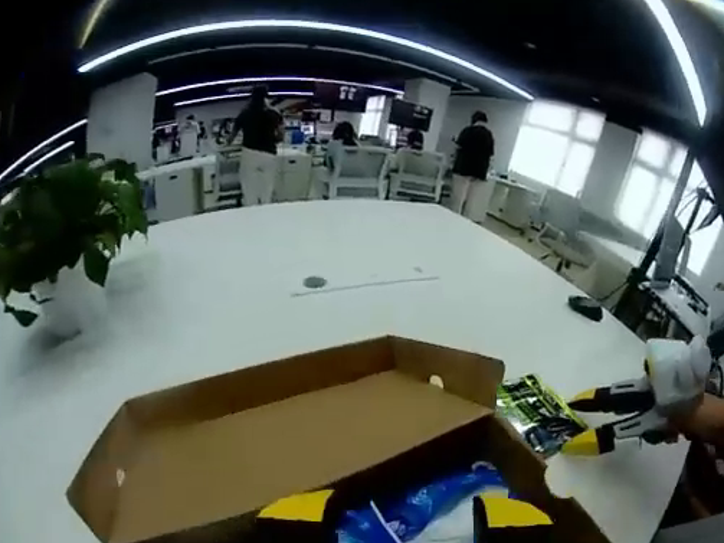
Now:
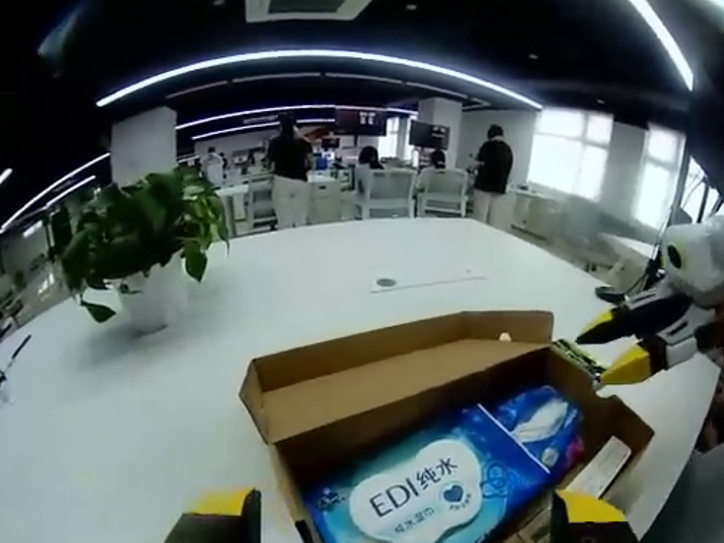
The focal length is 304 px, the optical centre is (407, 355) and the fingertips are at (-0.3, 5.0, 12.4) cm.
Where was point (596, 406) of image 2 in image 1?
[546, 502]
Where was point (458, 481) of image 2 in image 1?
out of view
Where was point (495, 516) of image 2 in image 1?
out of view
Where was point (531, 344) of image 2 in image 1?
[467, 408]
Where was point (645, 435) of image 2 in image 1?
out of view
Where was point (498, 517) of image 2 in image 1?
out of view
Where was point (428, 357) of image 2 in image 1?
[332, 404]
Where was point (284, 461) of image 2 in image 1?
out of view
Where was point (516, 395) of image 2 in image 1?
[434, 481]
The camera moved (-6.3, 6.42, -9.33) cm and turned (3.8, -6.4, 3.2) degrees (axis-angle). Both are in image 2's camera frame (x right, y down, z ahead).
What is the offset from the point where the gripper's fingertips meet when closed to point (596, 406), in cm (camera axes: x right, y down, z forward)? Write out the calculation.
In image 1: (546, 502)
Lens distortion: too large to triangulate
Depth ≈ 26.4 cm
Right of the camera ≈ 19.3 cm
Down from the camera ≈ 5.3 cm
Offset = (right, down, depth) - fingertips = (19.3, 5.3, 26.4) - (-0.3, 5.0, 12.4) = (19.6, 0.3, 14.0) cm
Between the fingers? no
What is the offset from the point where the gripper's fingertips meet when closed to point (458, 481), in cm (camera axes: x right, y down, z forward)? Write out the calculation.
In image 1: out of view, so can't triangulate
Depth ≈ 22.2 cm
Right of the camera ≈ 4.0 cm
Down from the camera ≈ 9.9 cm
Offset = (right, down, depth) - fingertips = (4.0, 9.9, 22.2) - (-0.3, 5.0, 12.4) = (4.3, 4.9, 9.8) cm
Between the fingers? no
